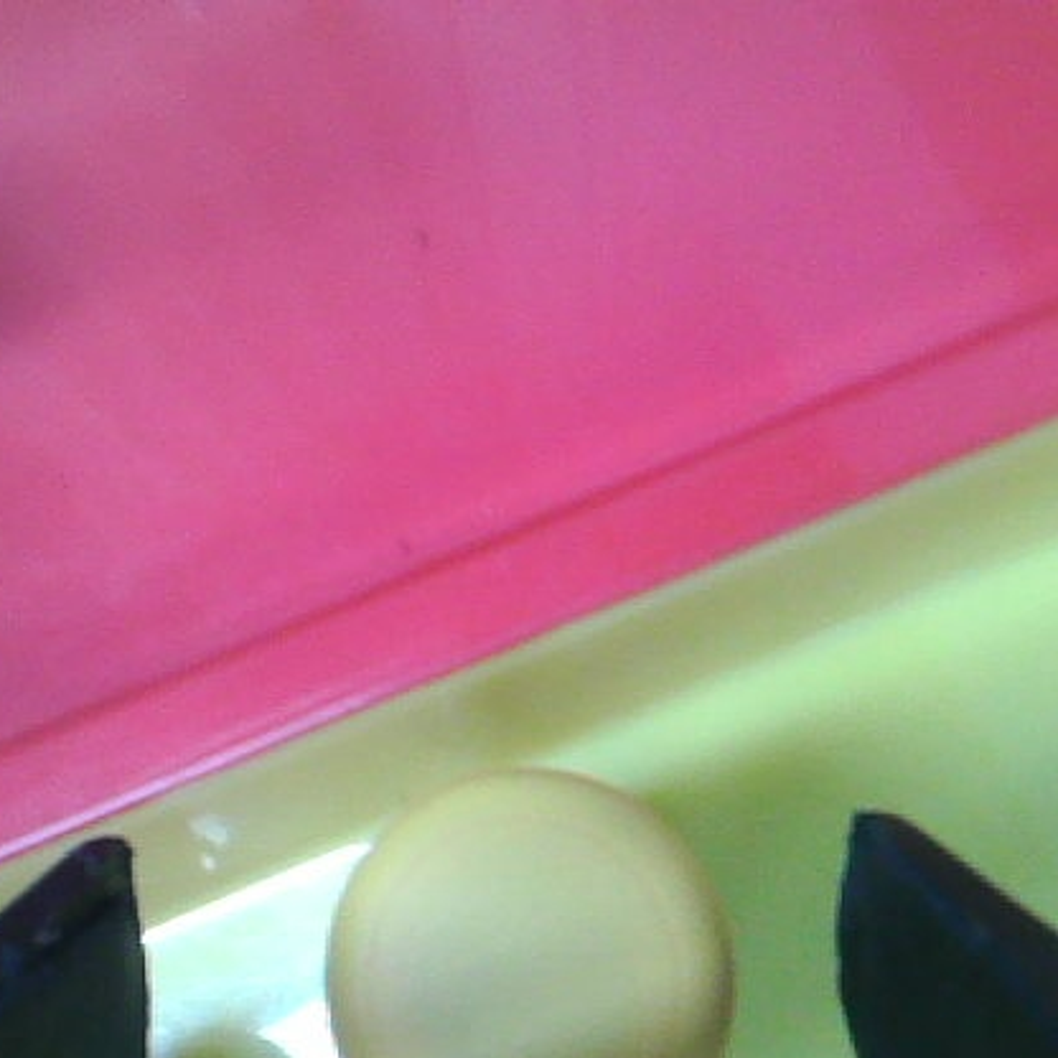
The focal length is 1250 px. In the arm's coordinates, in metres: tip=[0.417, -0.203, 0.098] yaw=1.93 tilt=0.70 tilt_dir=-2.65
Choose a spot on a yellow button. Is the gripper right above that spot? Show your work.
Yellow button: pixel (530, 977)
Spot straight below the gripper: (515, 925)
Gap right in the picture ≈ 0.001 m
Gap up in the picture ≈ -0.005 m
Picture right, in the arm's axes = (cos(yaw), sin(yaw)) = (cos(1.93), sin(1.93)) = (-0.352, 0.936)
Picture up, in the arm's axes = (-sin(yaw), cos(yaw)) = (-0.936, -0.352)
Move = gap right × picture right + gap up × picture up = 0.001 × (-0.352, 0.936) + (-0.005) × (-0.936, -0.352) = (0.004, 0.003) m
Goal = tip + move = (0.417, -0.203) + (0.004, 0.003) = (0.421, -0.200) m
Distance to move = √(0.004² + 0.003²) = 0.005 m
Lined up (within 0.02 m)? 0.005 < 0.02, so yes
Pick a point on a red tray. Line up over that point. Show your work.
Red tray: pixel (316, 334)
Spot straight below the gripper: (515, 925)
Gap right in the picture ≈ -0.039 m
Gap up in the picture ≈ 0.104 m
Picture right, in the arm's axes = (cos(yaw), sin(yaw)) = (cos(1.93), sin(1.93)) = (-0.352, 0.936)
Picture up, in the arm's axes = (-sin(yaw), cos(yaw)) = (-0.936, -0.352)
Move = gap right × picture right + gap up × picture up = -0.039 × (-0.352, 0.936) + 0.104 × (-0.936, -0.352) = (-0.084, -0.073) m
Goal = tip + move = (0.417, -0.203) + (-0.084, -0.073) = (0.333, -0.276) m
Distance to move = √((-0.084)² + (-0.073)²) = 0.111 m
Lined up before moving (within 0.02 m)? 0.111 ≥ 0.02, so no
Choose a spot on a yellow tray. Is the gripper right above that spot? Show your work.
Yellow tray: pixel (1051, 662)
Spot straight below the gripper: (515, 925)
Gap right in the picture ≈ 0.076 m
Gap up in the picture ≈ 0.042 m
Picture right, in the arm's axes = (cos(yaw), sin(yaw)) = (cos(1.93), sin(1.93)) = (-0.352, 0.936)
Picture up, in the arm's axes = (-sin(yaw), cos(yaw)) = (-0.936, -0.352)
Move = gap right × picture right + gap up × picture up = 0.076 × (-0.352, 0.936) + 0.042 × (-0.936, -0.352) = (-0.066, 0.056) m
Goal = tip + move = (0.417, -0.203) + (-0.066, 0.056) = (0.351, -0.147) m
Distance to move = √((-0.066)² + 0.056²) = 0.087 m
Lined up (within 0.02 m)? 0.087 ≥ 0.02, so no
